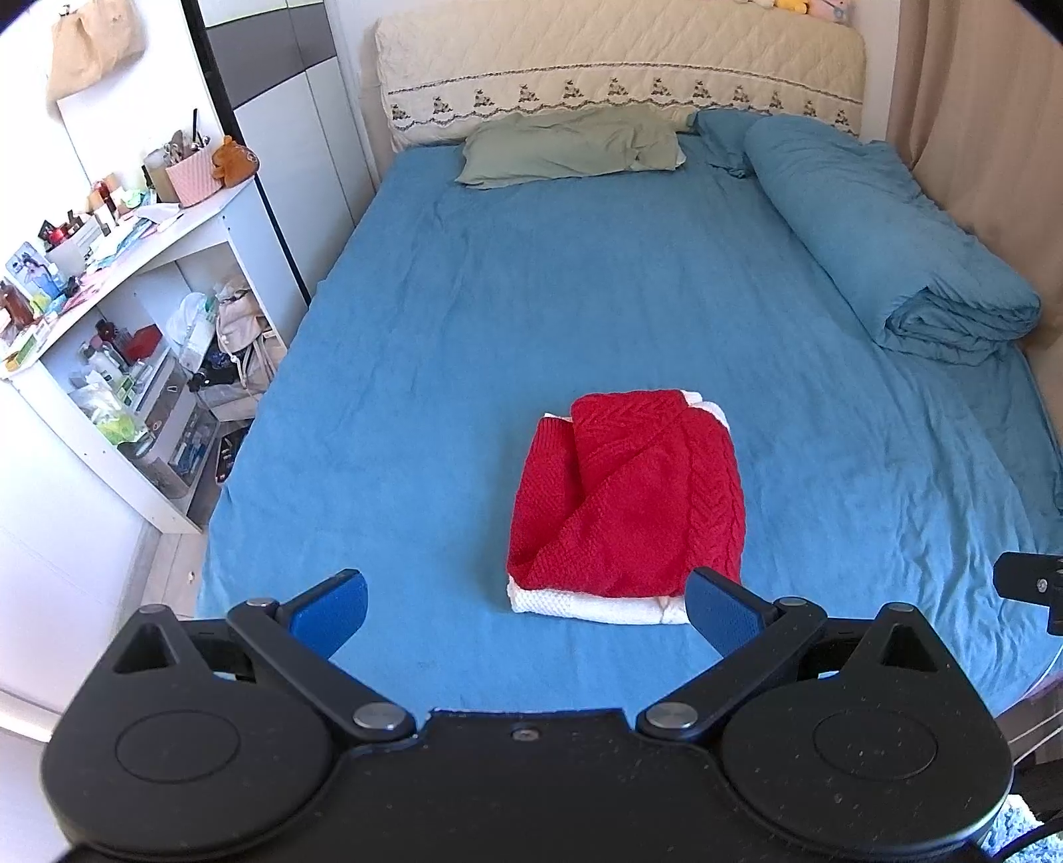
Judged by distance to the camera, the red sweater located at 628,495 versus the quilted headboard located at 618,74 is closer.
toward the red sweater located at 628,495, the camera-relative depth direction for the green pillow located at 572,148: closer
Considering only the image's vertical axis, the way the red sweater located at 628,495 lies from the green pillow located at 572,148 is down.
